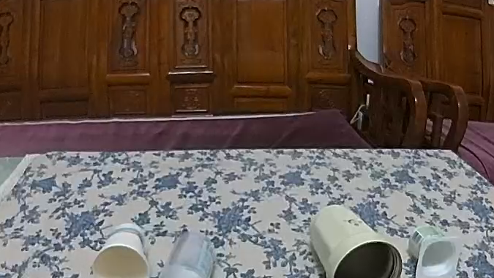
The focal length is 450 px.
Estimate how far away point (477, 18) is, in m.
1.55
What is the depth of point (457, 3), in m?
1.53
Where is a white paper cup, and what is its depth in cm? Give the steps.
Pixel: (123, 263)
Endpoints: (94, 259), (148, 259)
Span in the image = 148 - 94 = 54 px
Actual span ≈ 6.6 cm
Depth = focal length × actual span / span in the image = 450 × 6.6 / 54 = 55.0 cm
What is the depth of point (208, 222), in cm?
69.6
